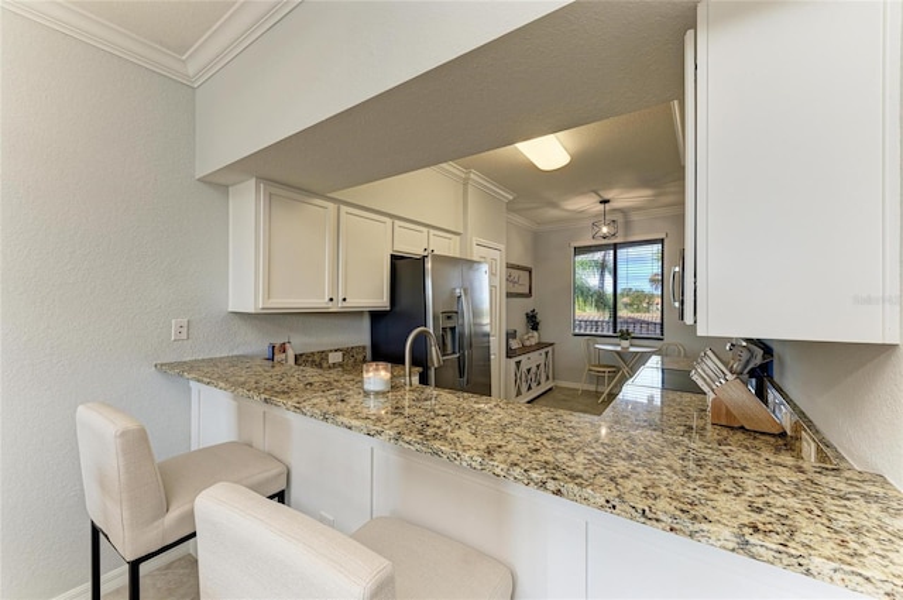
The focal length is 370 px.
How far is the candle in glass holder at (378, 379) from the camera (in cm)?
138.4
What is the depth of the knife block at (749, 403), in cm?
120.7
